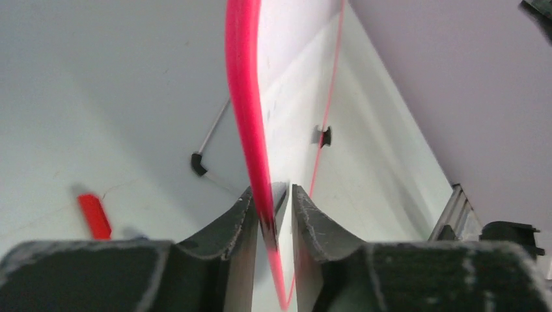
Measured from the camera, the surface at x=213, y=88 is 35.3 cm away.
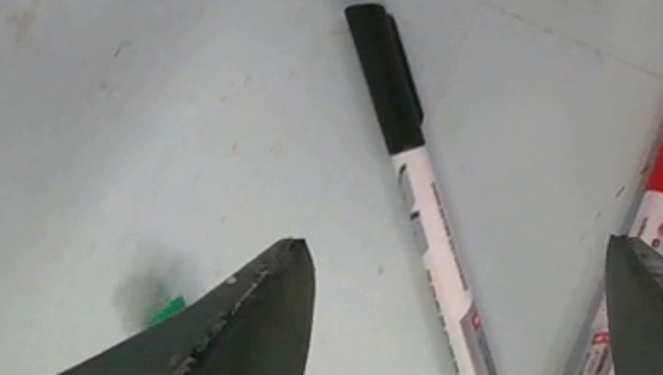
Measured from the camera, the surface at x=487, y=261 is 23.7 cm away.
